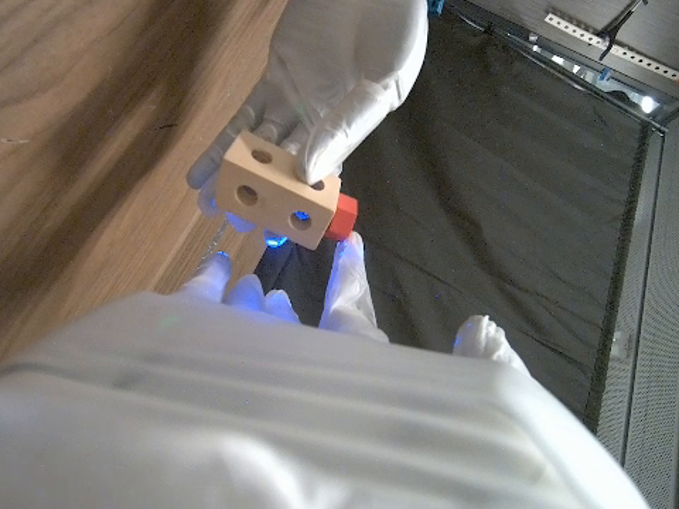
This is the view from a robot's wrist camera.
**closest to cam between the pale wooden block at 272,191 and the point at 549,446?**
the point at 549,446

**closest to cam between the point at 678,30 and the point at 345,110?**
the point at 345,110

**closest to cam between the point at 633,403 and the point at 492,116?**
the point at 492,116

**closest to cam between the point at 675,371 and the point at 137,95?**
the point at 137,95

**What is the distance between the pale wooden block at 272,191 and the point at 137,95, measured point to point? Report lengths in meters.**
0.133 m

